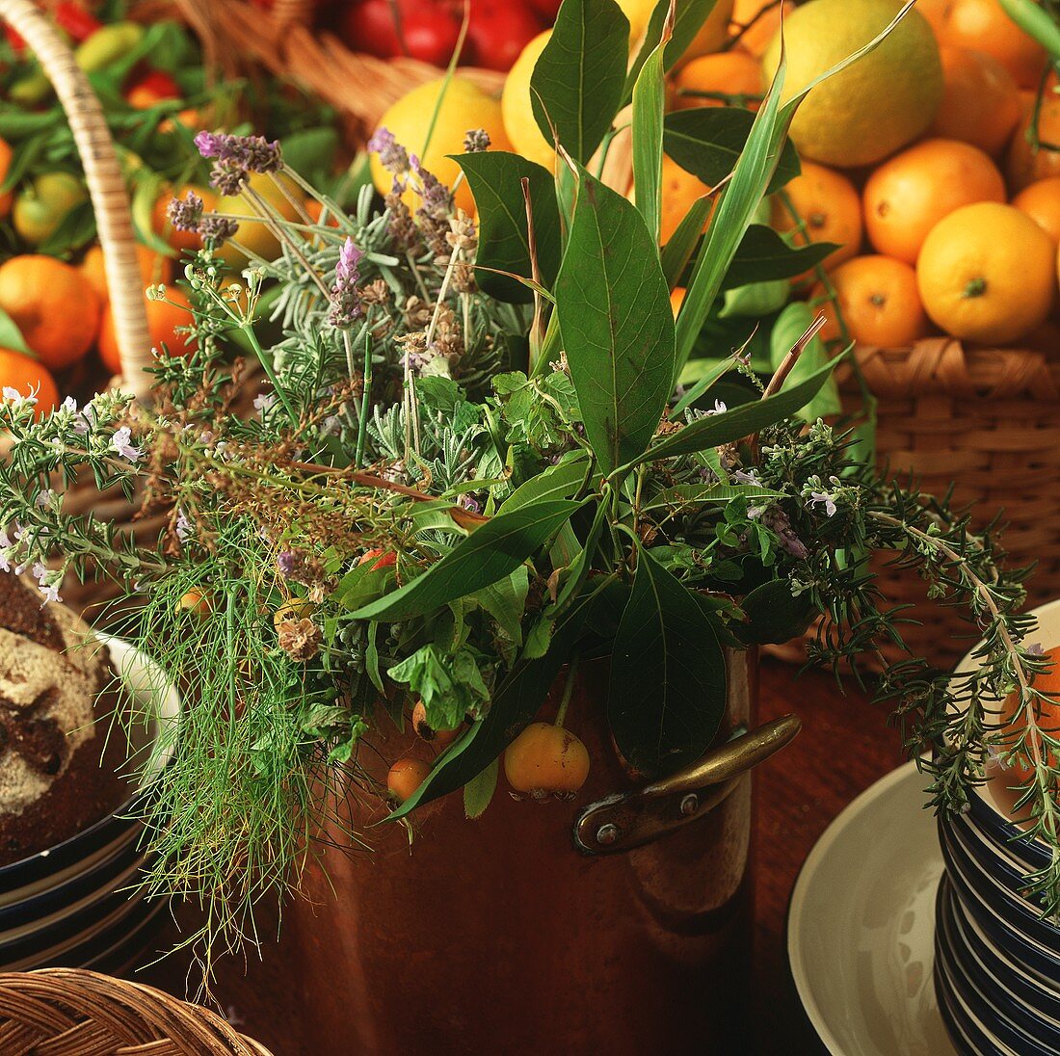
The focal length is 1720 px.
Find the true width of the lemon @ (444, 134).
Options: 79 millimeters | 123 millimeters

79 millimeters

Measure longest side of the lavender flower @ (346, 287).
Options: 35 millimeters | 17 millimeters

35 millimeters

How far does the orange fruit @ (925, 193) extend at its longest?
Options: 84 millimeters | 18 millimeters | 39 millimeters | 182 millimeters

84 millimeters

